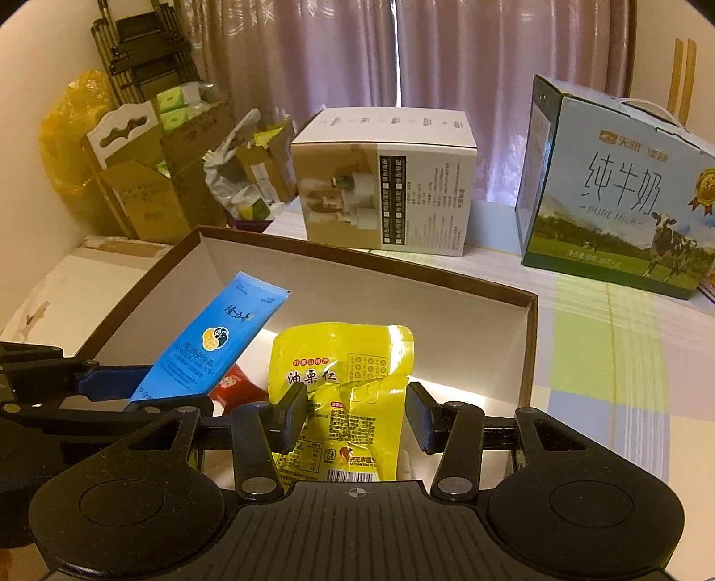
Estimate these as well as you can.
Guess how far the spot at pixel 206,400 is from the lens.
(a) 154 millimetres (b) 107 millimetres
(a) 154 millimetres
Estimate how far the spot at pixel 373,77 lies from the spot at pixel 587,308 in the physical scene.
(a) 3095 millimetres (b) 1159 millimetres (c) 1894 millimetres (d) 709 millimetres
(b) 1159 millimetres
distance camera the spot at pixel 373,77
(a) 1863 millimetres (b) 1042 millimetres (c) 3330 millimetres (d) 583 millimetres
(b) 1042 millimetres
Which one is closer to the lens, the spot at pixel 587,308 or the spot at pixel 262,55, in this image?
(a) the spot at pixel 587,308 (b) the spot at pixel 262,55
(a) the spot at pixel 587,308
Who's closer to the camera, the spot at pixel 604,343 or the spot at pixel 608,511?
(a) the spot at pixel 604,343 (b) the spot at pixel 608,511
(b) the spot at pixel 608,511
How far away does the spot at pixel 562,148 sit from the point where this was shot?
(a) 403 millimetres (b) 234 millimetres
(b) 234 millimetres
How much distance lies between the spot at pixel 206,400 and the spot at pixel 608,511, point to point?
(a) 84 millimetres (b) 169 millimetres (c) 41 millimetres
(b) 169 millimetres
